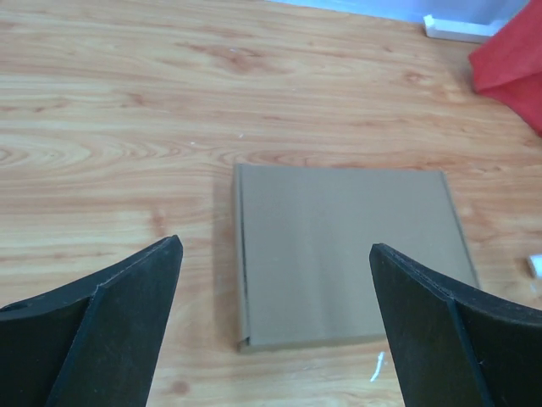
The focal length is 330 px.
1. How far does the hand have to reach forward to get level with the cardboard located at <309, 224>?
12.6 cm.
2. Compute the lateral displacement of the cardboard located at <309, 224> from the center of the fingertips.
Right by 3.2 cm.
